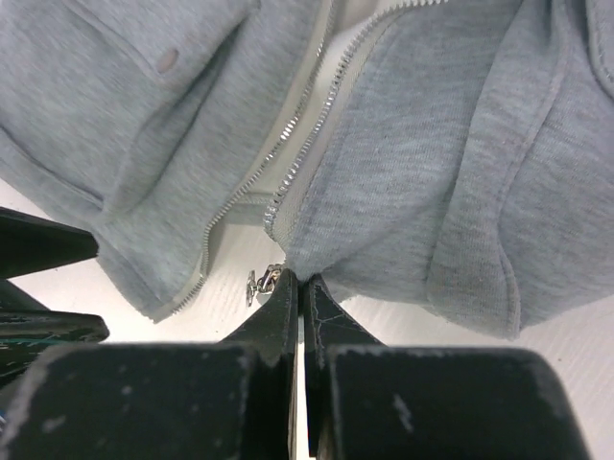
Compare the spot at [329, 323] with the spot at [446, 290]: which one is closer to the camera?
=> The spot at [329, 323]
What is the Euclidean distance between the spot at [432, 267] and the spot at [456, 164] (centimetres)? Round it. Don't use digits.
=> Four centimetres
Camera-wise, the spot at [63, 103] or the spot at [457, 30], which is closer?
=> The spot at [457, 30]
I'm checking: the spot at [456, 164] further than 6 centimetres from the camera?
=> Yep
How do the spot at [105, 437] and the spot at [432, 267] compare, which is closer to the camera?
=> The spot at [105, 437]
